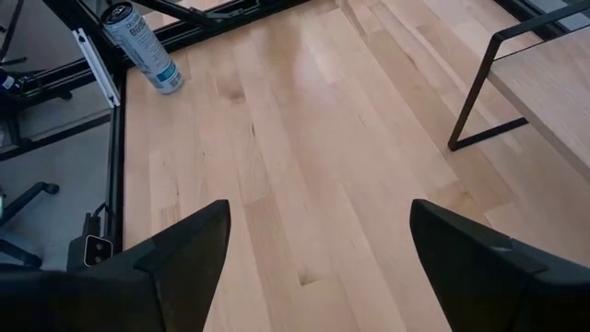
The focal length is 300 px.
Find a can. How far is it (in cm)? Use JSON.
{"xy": [130, 31], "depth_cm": 46.4}
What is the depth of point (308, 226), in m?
0.394
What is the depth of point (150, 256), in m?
0.063
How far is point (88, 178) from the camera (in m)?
1.607
